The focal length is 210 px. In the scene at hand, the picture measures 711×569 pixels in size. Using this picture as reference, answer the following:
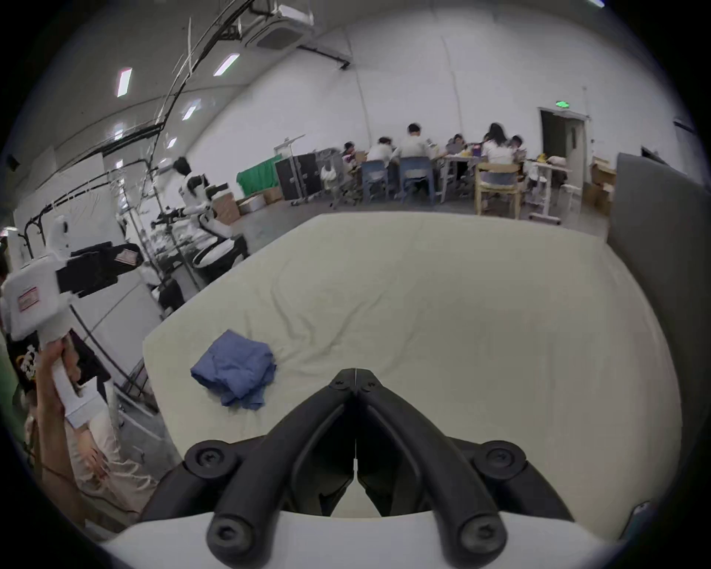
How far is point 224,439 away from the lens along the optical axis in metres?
0.301

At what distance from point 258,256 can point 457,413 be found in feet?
3.772

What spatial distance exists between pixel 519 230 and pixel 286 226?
11.745 ft

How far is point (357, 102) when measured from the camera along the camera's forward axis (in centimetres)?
452.4

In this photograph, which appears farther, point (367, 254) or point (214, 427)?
point (367, 254)

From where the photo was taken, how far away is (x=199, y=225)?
1981 mm

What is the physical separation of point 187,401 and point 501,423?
0.699 m

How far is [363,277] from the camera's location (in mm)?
703

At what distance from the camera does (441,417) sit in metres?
0.294

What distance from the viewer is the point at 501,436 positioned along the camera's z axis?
0.753ft

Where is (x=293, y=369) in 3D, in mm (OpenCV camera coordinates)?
(-141, 192, 444)

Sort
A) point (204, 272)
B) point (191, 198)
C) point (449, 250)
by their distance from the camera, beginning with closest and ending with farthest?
1. point (449, 250)
2. point (191, 198)
3. point (204, 272)

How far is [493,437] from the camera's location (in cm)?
23.6

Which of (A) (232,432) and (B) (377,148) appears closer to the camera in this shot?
(A) (232,432)

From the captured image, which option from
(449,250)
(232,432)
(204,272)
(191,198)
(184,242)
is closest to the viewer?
(232,432)

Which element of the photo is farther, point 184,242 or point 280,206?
point 280,206

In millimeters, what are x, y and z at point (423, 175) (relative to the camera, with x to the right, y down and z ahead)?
(960, -1536, 2618)

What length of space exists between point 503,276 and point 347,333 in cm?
50.7

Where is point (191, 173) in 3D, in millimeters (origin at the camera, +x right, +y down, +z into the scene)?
(-1877, -1275, 1716)

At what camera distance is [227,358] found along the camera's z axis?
40.9 cm

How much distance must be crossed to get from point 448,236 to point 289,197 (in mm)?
5211

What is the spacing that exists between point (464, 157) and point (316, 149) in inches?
207.91

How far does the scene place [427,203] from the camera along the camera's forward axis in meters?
3.166
